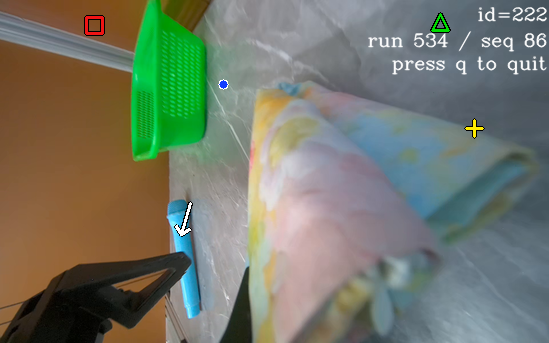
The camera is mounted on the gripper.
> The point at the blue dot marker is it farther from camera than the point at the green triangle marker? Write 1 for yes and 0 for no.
1
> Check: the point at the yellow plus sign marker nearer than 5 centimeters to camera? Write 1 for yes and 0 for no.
0
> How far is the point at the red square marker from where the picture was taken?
about 51.4 centimeters
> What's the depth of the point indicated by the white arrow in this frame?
about 44.0 centimeters
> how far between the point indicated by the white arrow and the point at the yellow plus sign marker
about 48.5 centimeters
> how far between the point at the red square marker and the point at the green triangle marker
about 74.8 centimeters
